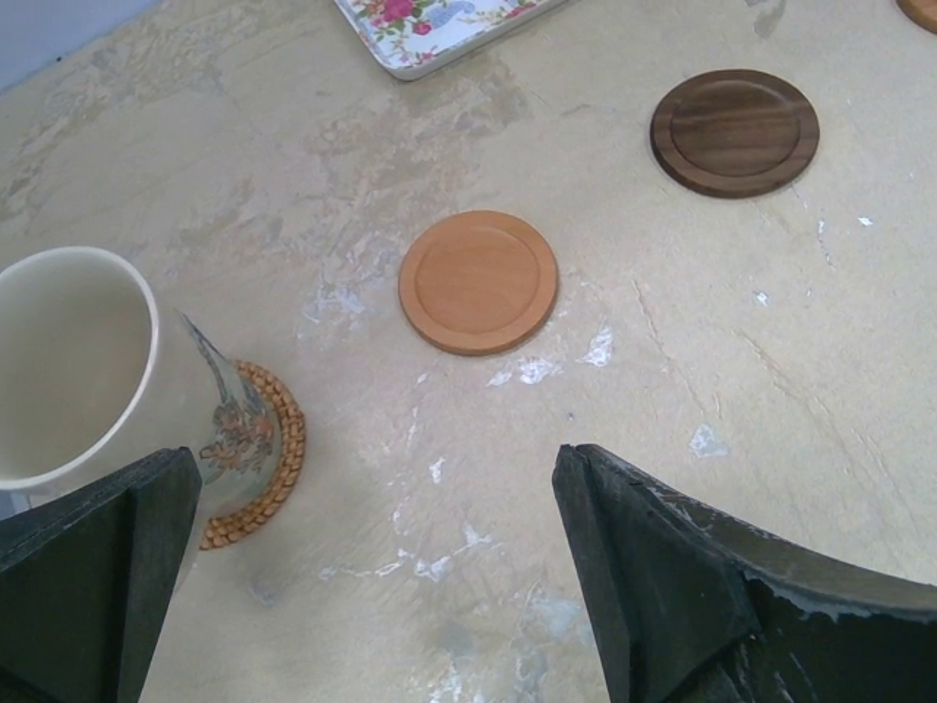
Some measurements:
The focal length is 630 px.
Which lateral direction should the woven coaster at (227, 527) be displaced in so that it is horizontally centred in the frame, the camera remaining stationary?
Answer: Right
Which lateral side of the floral tray at (417, 32), as seen in the photo, are the fingertips on?
Answer: Left
Up or down in the image: which way must the floral tray at (417, 32) move to reach the woven coaster at (227, 527)?
Answer: Down
